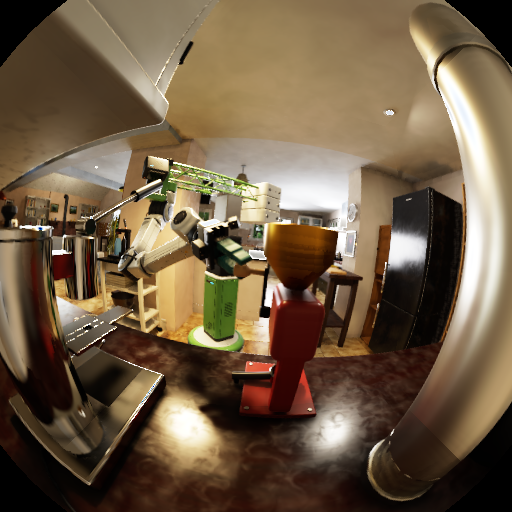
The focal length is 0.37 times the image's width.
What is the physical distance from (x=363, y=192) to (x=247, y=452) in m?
2.564

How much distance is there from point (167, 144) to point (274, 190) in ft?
5.034

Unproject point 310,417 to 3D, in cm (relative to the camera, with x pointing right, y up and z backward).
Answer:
(9.9, -29.4, -25.1)

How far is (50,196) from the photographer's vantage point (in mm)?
3842

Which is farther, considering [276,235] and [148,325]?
[148,325]

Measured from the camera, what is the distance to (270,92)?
1.018 m

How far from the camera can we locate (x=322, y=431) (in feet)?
0.708

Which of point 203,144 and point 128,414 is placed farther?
point 203,144

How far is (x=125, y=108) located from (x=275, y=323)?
0.974 feet

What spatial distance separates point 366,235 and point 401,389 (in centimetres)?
217.0

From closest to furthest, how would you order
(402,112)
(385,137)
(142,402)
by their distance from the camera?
(142,402) < (402,112) < (385,137)

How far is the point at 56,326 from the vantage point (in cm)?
12.1

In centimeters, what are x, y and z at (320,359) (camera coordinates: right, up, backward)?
(17.7, -28.5, -45.3)

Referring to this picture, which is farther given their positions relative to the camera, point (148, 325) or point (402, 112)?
point (148, 325)

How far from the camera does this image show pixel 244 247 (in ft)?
20.667

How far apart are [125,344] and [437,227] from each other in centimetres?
220.1

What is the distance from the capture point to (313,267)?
263 millimetres

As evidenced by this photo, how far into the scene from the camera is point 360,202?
2.078 m

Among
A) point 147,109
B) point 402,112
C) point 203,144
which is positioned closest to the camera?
point 147,109

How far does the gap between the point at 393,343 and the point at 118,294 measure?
120.01 inches

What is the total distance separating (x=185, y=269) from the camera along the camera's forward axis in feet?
7.429

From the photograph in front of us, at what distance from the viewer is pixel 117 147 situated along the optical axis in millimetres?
1675

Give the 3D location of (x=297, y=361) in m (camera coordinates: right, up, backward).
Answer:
(0.060, -0.153, -0.244)
